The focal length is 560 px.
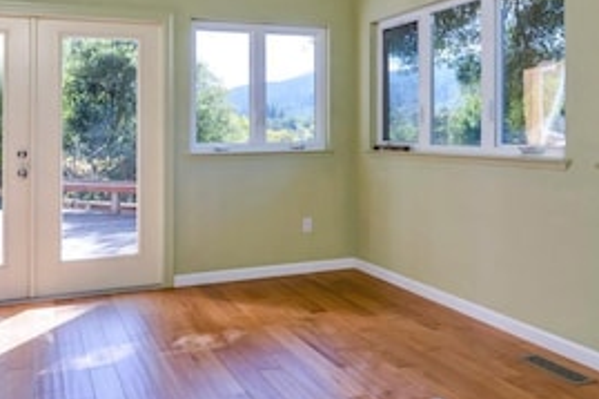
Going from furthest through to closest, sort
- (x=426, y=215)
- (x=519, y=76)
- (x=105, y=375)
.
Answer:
(x=426, y=215)
(x=519, y=76)
(x=105, y=375)

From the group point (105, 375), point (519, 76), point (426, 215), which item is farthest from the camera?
point (426, 215)

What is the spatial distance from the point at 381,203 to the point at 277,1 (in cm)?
181

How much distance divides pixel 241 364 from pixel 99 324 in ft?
3.44

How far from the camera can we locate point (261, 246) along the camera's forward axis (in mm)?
4548

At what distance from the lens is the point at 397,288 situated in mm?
4371

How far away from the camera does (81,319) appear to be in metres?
3.52

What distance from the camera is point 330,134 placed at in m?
4.69

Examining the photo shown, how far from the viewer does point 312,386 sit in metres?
2.76

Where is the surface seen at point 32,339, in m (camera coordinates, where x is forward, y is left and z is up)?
(3.16, 1.53, -0.78)

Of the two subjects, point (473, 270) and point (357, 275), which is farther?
point (357, 275)

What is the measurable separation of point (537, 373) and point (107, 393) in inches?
81.1

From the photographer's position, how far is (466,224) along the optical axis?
3.77 meters

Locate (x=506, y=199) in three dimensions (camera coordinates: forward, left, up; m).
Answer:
(3.46, -1.19, 0.03)

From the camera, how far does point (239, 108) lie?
4376 millimetres

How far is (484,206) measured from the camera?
362 cm

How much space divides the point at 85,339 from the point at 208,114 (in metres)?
1.86

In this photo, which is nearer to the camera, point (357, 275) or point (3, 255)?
point (3, 255)

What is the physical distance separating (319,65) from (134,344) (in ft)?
8.73

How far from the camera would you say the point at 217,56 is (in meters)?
4.23

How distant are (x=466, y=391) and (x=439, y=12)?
2485 mm

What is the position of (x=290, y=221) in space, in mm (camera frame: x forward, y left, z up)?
(4634, 100, -153)

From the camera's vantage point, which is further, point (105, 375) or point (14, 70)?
point (14, 70)
